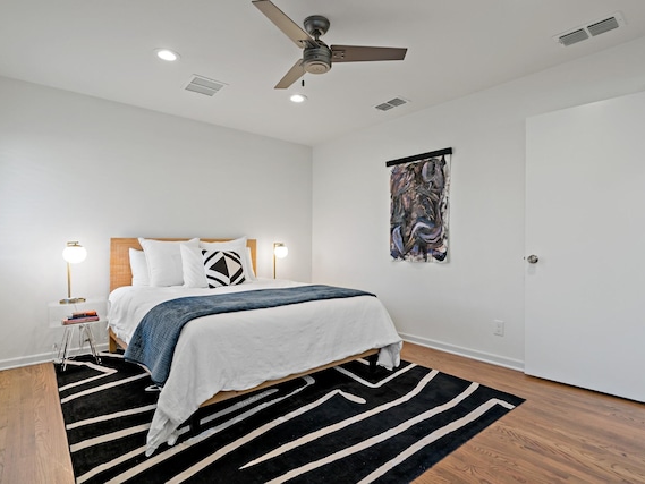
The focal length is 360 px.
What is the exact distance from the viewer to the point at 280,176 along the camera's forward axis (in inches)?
199

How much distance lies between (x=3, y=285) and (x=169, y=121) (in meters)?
2.21

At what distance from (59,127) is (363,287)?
3587mm

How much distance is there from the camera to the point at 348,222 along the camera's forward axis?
4.77 metres

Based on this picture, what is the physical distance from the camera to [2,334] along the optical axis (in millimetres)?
3237

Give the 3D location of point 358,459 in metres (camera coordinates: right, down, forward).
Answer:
(0.19, 1.12, 1.84)

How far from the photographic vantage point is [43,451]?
6.35 ft

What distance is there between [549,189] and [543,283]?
765mm

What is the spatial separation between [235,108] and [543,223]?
125 inches

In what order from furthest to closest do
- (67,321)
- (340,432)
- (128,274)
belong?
(128,274), (67,321), (340,432)

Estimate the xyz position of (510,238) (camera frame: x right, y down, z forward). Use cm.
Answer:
(168, -3, 315)

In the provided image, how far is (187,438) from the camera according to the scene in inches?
80.4

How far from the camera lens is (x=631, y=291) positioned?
245 cm

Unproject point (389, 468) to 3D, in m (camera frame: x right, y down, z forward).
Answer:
(0.33, 1.11, 1.76)

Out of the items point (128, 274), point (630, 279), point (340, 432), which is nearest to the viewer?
point (340, 432)

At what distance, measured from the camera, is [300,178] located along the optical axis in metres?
5.27

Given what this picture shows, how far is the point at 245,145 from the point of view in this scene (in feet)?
15.4

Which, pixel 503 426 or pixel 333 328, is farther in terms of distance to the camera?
pixel 333 328

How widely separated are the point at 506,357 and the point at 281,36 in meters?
3.20

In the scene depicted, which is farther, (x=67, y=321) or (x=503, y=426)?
(x=67, y=321)

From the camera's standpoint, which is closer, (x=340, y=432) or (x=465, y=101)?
(x=340, y=432)

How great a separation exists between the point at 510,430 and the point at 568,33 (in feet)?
8.63

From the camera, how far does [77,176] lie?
357 cm
